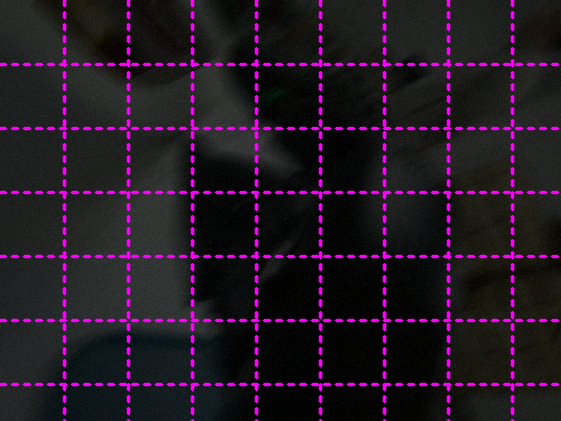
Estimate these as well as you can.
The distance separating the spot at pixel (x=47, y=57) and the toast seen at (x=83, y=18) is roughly 3.6 centimeters.
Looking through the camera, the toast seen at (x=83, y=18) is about 10.4 centimeters away.
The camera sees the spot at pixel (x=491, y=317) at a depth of 241.1 centimeters.
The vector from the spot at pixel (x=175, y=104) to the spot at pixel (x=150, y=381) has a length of 20.7 centimeters.
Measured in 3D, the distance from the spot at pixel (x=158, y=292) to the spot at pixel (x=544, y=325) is 330.1 centimeters.
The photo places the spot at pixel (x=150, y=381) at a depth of 20.3 centimeters.
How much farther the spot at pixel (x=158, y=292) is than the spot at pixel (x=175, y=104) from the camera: 12.1 centimeters.
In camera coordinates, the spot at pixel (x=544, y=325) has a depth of 219.1 centimeters.
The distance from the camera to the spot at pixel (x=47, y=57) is 8.2 centimeters.
